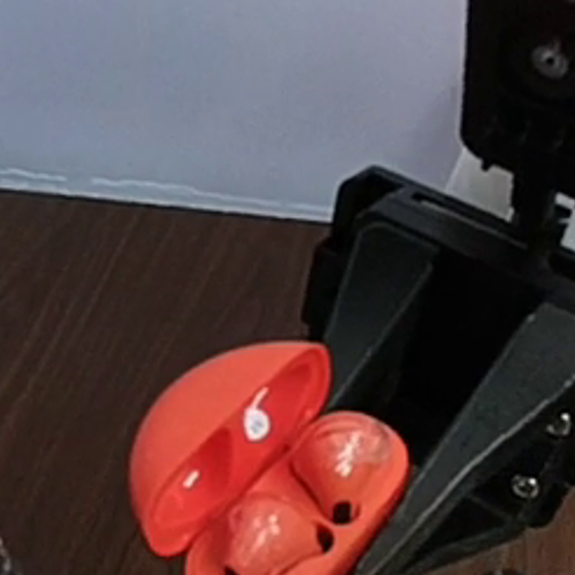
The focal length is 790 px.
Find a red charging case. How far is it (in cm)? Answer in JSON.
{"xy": [275, 496], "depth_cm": 12.5}
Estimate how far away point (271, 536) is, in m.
0.114
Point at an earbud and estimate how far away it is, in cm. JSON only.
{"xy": [336, 461], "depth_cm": 12.5}
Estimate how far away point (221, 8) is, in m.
0.660
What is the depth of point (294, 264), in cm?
63.6
